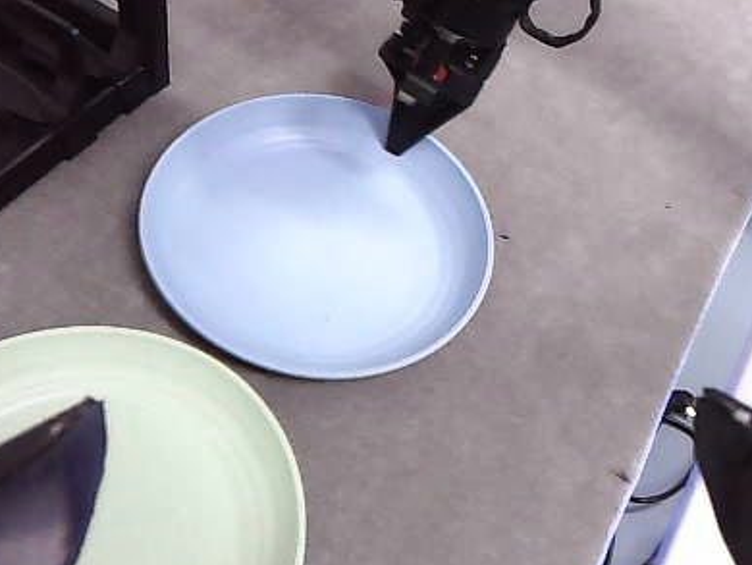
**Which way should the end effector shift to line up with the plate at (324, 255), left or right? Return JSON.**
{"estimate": "left"}

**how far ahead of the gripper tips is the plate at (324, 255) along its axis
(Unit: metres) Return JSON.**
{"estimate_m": 0.363}

